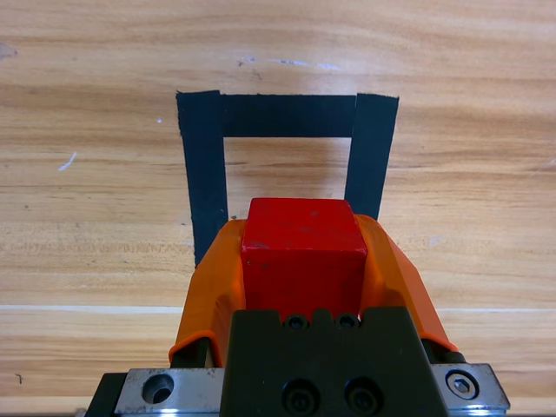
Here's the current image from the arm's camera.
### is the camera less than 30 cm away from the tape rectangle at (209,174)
yes

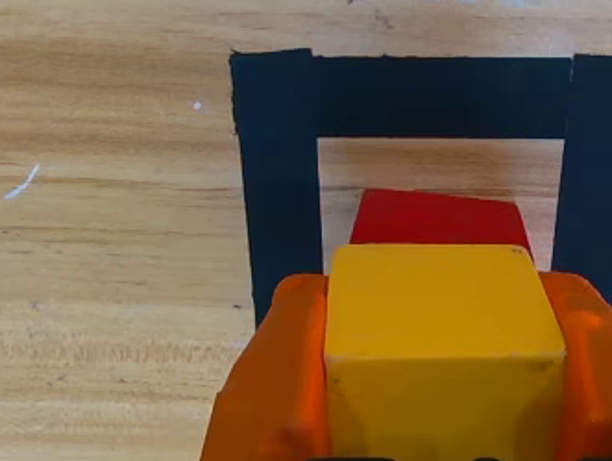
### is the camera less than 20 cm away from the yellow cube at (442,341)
yes

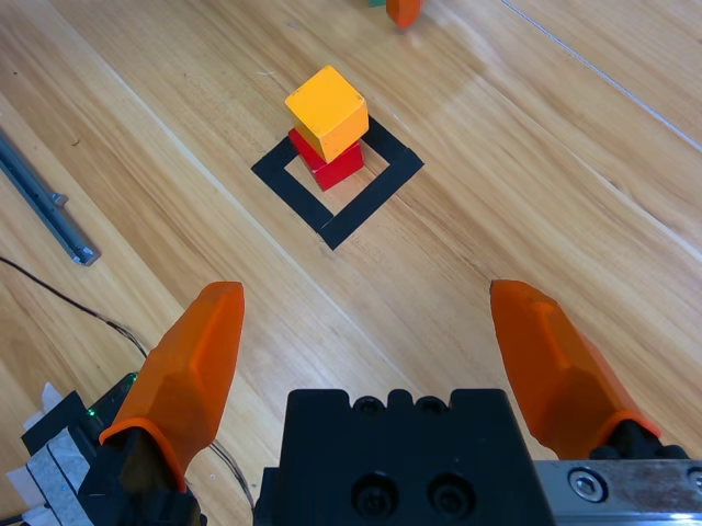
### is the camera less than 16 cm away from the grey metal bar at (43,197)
no

